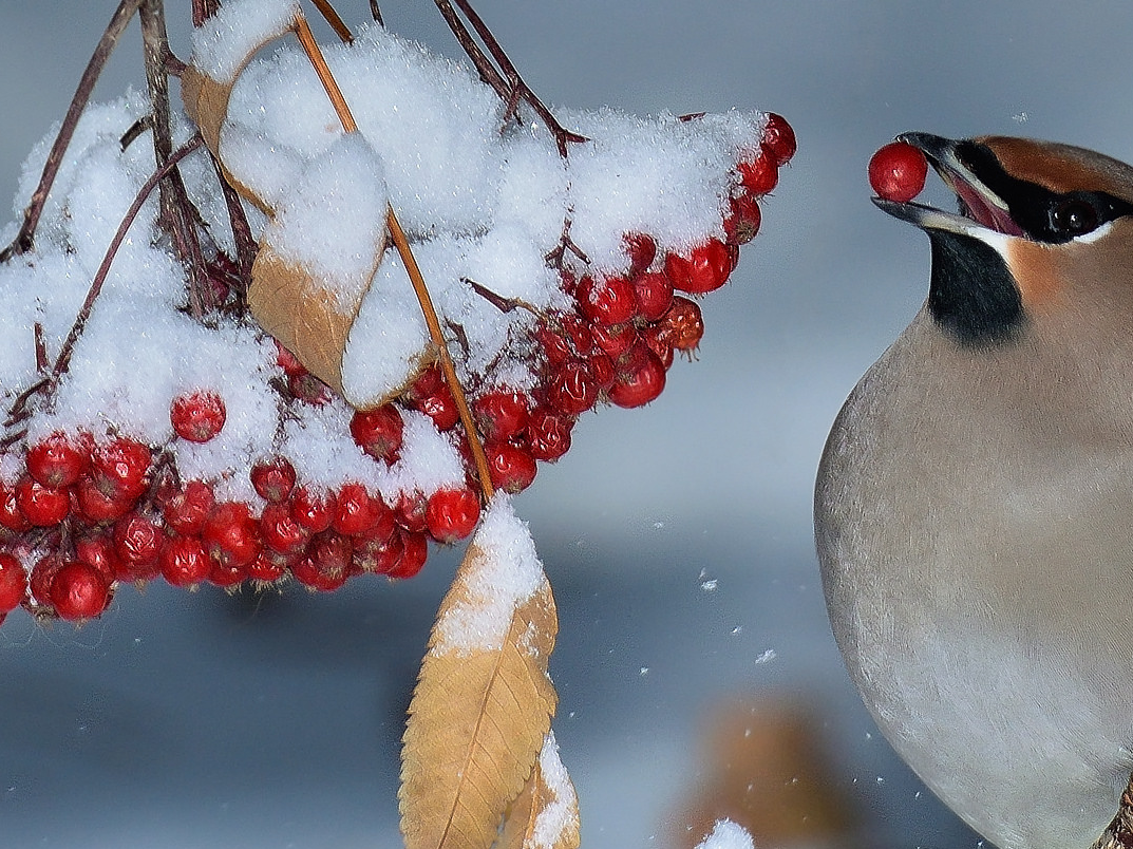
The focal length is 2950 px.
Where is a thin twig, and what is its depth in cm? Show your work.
Location: (409, 264)
Opposite edges: (301, 18), (487, 502)
Apparent span = √((487 - 301)² + (502 - 18)²) = 519 px
Real span ≈ 7.6 cm
Distance from the camera = focal length × real span / apparent span = 2950 × 7.6 / 519 = 43.2 cm
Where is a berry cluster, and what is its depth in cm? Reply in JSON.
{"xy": [237, 530], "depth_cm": 44.7}
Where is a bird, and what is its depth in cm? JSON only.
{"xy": [1081, 561], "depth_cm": 53.7}
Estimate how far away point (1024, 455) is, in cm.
54.1
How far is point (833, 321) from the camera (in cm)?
64.4
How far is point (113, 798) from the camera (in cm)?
63.6
